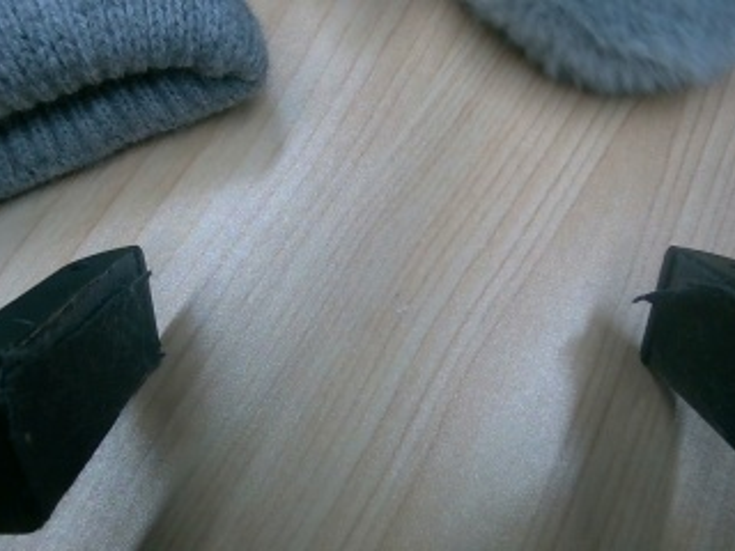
extra depth of the surface at (481, 223) over the surface at (63, 272)	34 millimetres
extra depth of the surface at (267, 122) over the surface at (155, 418)	27 millimetres
extra depth of the surface at (421, 79) over the knit mitten seen at (51, 92)	32 millimetres
extra depth of the surface at (396, 274) over the surface at (125, 258)	24 millimetres
measured distance the surface at (267, 122) to the knit mitten seen at (51, 92)	43 millimetres
